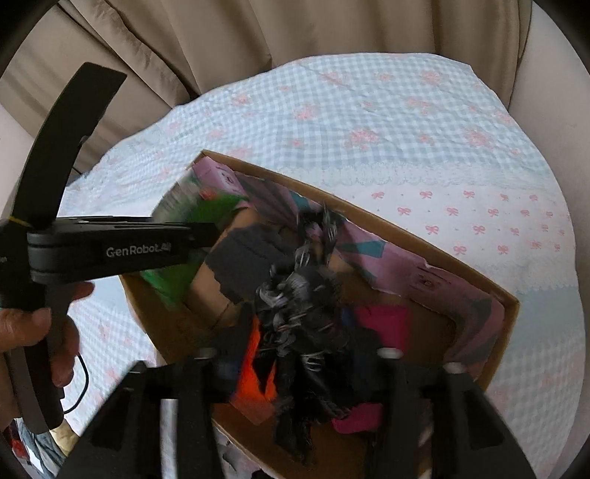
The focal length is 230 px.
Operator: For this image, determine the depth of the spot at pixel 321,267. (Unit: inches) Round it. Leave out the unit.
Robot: 4
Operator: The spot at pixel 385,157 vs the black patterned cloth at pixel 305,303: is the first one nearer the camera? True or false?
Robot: false
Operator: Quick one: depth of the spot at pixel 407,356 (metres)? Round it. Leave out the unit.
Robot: 0.17
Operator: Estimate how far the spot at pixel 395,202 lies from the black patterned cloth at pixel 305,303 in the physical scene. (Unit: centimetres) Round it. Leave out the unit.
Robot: 20
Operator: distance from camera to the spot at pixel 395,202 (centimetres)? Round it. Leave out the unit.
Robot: 24
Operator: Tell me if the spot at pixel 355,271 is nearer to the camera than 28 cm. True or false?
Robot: true
